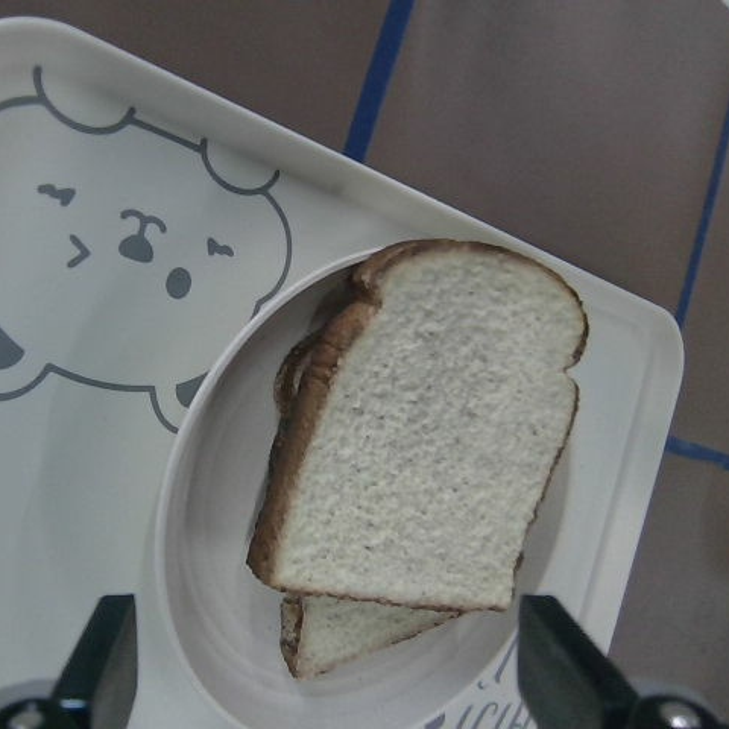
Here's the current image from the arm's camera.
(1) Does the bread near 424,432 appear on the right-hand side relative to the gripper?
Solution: yes
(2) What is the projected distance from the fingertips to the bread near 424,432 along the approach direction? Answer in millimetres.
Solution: around 92 mm
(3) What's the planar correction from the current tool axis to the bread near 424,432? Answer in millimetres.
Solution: right: 43 mm / up: 25 mm
